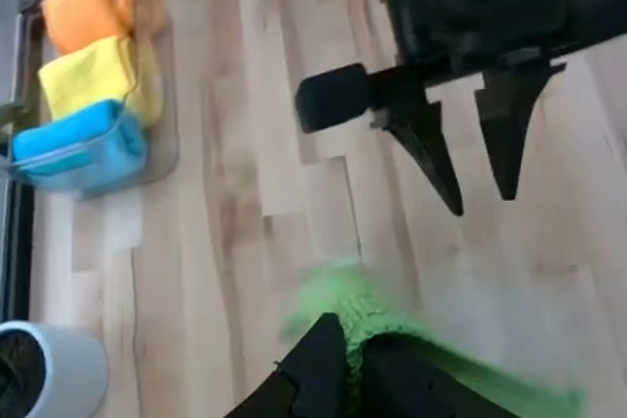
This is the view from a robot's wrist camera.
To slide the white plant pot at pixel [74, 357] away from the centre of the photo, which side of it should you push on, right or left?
right
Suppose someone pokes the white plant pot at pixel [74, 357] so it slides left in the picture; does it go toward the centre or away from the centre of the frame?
away from the centre
